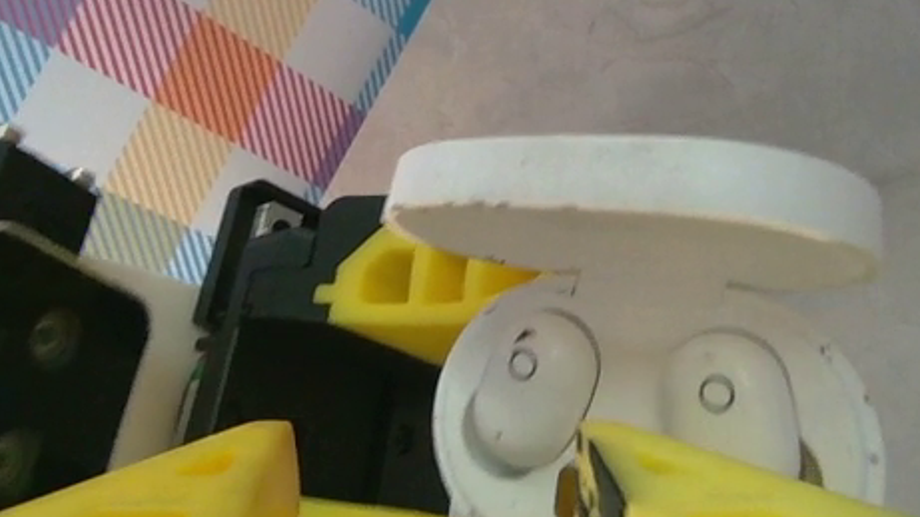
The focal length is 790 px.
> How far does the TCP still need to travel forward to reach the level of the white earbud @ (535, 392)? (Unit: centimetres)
roughly 1.5 centimetres
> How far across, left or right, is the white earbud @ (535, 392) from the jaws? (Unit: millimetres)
right 14 millimetres
